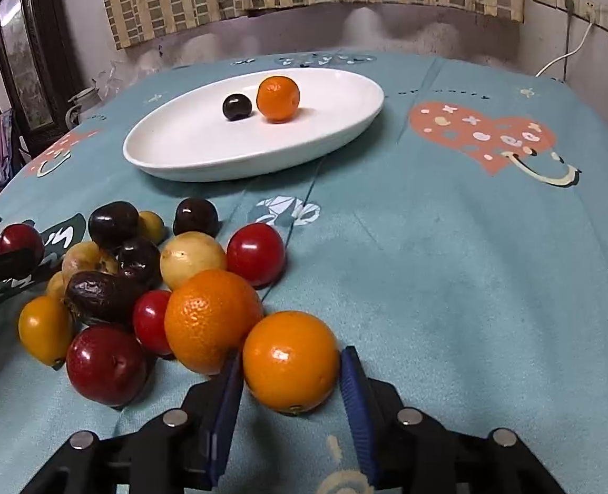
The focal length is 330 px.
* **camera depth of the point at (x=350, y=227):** 187 mm
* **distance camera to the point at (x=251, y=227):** 168 mm
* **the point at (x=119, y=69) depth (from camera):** 994 mm
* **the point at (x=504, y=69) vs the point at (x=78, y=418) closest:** the point at (x=78, y=418)
